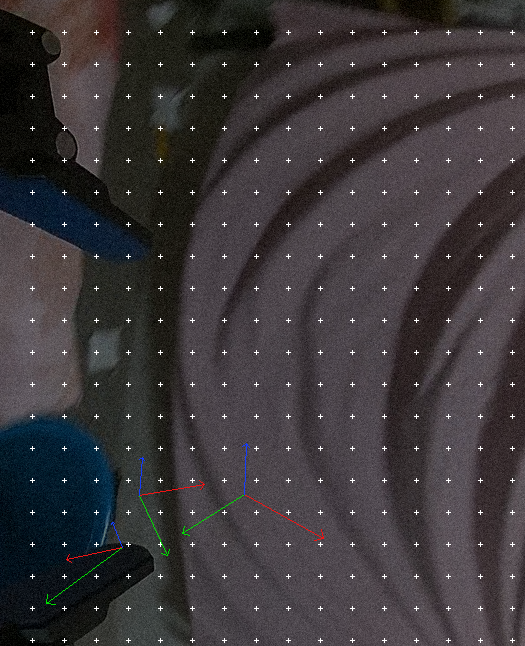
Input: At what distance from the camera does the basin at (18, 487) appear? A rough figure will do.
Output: Roughly 44 centimetres
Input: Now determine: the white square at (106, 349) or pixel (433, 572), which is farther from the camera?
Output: The white square at (106, 349)
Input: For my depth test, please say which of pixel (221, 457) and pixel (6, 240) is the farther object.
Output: Pixel (221, 457)
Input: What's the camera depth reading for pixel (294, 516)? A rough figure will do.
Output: Roughly 79 centimetres
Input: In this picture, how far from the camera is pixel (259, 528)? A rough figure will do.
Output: Roughly 79 centimetres
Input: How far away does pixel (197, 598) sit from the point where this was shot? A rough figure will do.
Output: Roughly 85 centimetres
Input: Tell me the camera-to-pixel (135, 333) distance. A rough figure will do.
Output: Roughly 105 centimetres
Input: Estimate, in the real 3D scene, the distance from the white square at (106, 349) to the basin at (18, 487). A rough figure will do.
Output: Roughly 56 centimetres
